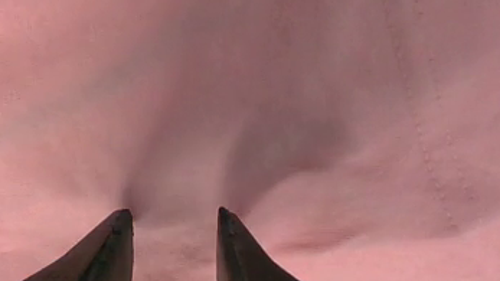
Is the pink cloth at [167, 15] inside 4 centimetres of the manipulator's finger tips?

no

